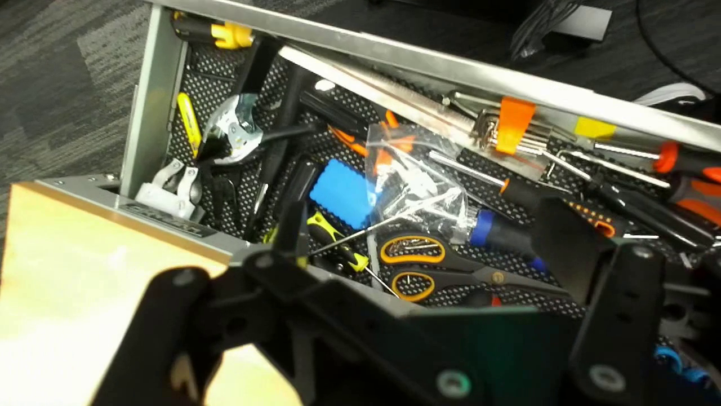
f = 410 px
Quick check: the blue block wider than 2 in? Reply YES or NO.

YES

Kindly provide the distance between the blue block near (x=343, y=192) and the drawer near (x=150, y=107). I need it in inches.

distance from the blue block to the drawer is roughly 9.5 in

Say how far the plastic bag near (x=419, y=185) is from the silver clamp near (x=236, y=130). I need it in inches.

The direct distance between the plastic bag and the silver clamp works out to 7.9 in.

